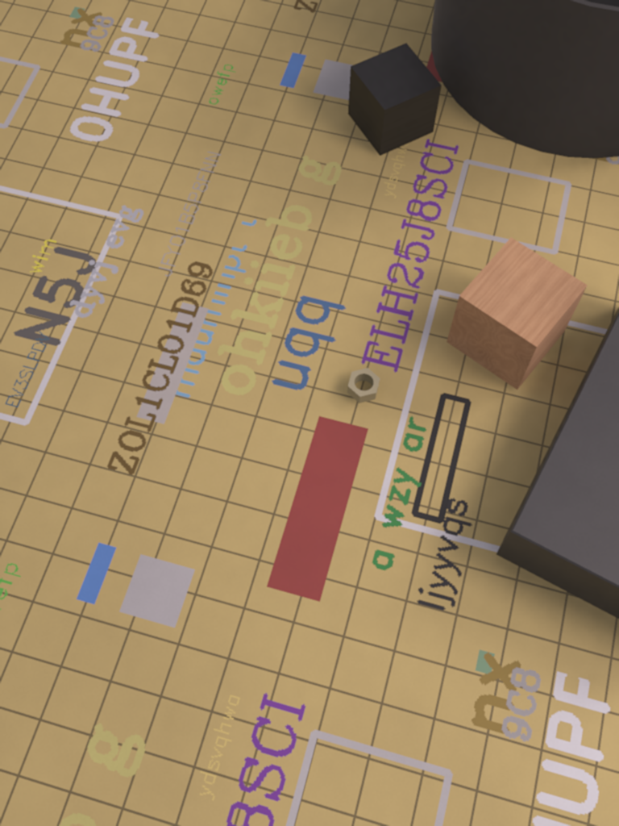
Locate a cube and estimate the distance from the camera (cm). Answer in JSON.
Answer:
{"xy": [393, 98], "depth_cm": 55.5}

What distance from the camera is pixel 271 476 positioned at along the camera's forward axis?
0.49 m

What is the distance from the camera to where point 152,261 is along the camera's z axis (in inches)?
21.73

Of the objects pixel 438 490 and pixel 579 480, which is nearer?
pixel 579 480

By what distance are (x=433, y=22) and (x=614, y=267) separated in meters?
0.21

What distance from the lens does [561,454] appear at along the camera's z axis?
45.7 cm

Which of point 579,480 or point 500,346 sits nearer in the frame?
point 579,480

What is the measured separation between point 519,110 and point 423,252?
10.9 cm

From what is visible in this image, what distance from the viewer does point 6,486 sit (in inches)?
19.30

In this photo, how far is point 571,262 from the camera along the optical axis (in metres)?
0.55

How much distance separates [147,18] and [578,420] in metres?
0.41

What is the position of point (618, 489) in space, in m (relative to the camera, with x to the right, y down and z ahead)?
(0.151, 0.037, 0.449)

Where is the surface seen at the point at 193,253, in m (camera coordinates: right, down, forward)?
(-0.070, -0.096, 0.555)

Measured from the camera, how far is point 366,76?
562mm

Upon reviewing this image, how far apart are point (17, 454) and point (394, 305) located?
0.23m

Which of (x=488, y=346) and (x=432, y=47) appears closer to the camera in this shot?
(x=488, y=346)

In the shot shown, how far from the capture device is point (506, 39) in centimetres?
53.1

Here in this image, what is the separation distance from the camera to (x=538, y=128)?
0.57 m

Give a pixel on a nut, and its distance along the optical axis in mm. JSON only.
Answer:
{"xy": [367, 377], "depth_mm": 514}
